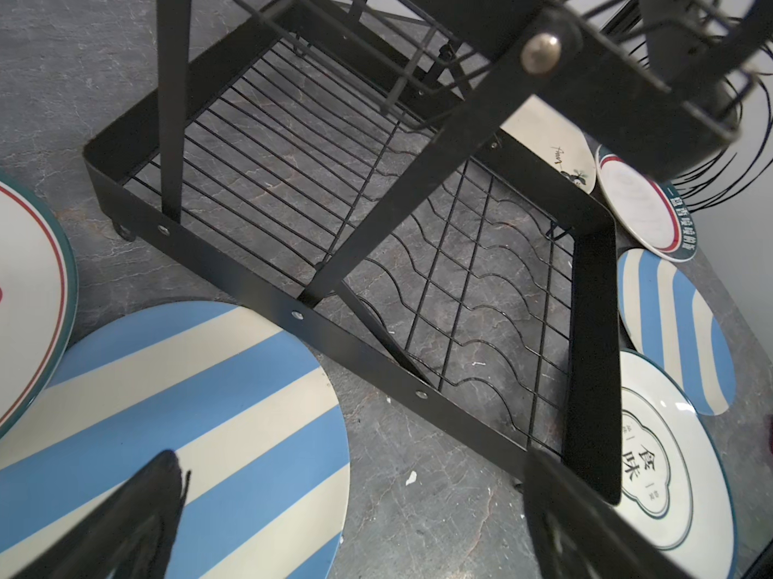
[request] What direction, left or right, puts the gripper in line with the striped plate at (192, 380)?
[reply] Left.
[request] What's the approach-axis offset to the striped plate at (192, 380) from the fingertips?
[reply] About 12.7 cm.
